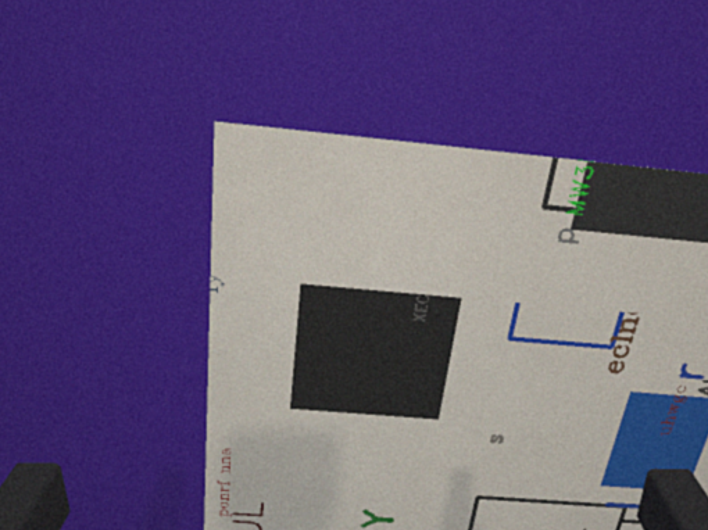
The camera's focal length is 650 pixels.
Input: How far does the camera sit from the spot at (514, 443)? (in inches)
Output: ~8.3 inches
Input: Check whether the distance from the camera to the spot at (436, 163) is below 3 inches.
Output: nope
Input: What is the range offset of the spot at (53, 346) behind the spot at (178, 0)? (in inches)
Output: ~1.4 inches
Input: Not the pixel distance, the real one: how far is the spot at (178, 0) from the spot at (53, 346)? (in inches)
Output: ~4.2 inches
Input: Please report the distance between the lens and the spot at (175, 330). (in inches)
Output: ~7.6 inches
